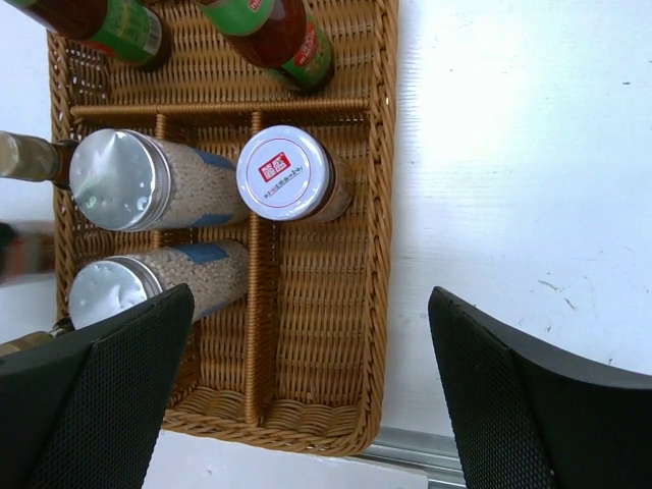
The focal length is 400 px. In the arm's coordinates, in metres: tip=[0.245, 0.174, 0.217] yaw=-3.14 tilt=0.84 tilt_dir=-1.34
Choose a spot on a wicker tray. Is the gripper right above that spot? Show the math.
Wicker tray: at (384, 204)
Where the gripper would land: (367, 259)
Gap right in the image ≈ 0.012 m
Gap up in the image ≈ 0.039 m
Image right, in the arm's axes = (cos(yaw), sin(yaw)) = (cos(-3.14), sin(-3.14)) = (-1.000, -0.002)
Image up, in the arm's axes = (-sin(yaw), cos(yaw)) = (0.002, -1.000)
Move = gap right · image right + gap up · image up = 0.012 · (-1.000, -0.002) + 0.039 · (0.002, -1.000) = (-0.012, -0.039) m
Goal = tip + move = (0.245, 0.174) + (-0.012, -0.039) = (0.233, 0.135) m
Distance to move = √((-0.012)² + (-0.039)²) = 0.041 m
Lined up (within 0.02 m)? 0.041 ≥ 0.02, so no
